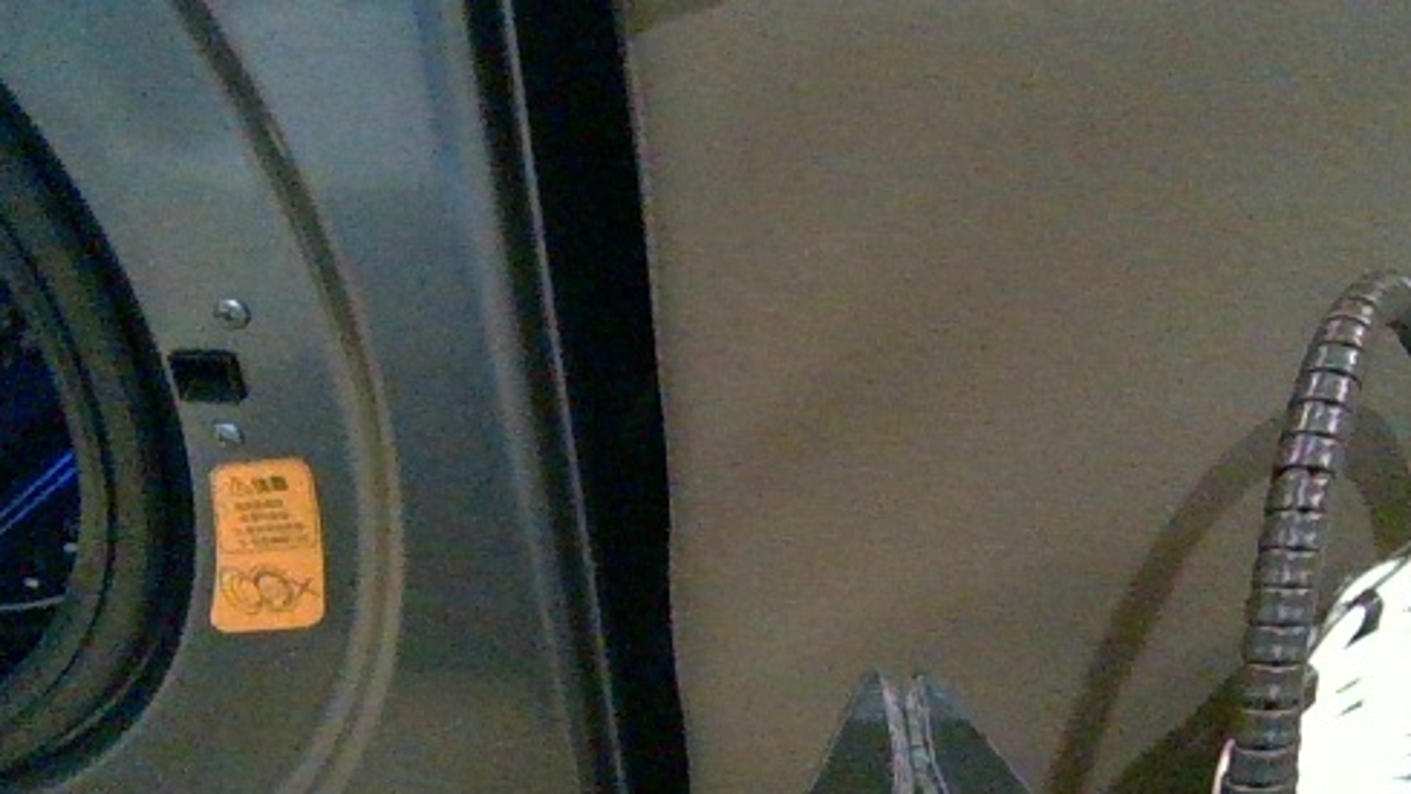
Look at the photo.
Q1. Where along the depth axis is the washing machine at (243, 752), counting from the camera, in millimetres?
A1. 361 mm

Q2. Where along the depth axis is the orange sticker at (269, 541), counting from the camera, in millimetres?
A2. 322 mm

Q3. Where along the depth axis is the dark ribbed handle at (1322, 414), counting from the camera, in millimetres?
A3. 190 mm

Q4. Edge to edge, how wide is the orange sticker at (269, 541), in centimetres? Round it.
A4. 3 cm

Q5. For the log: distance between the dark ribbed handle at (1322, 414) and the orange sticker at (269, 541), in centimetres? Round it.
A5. 27 cm

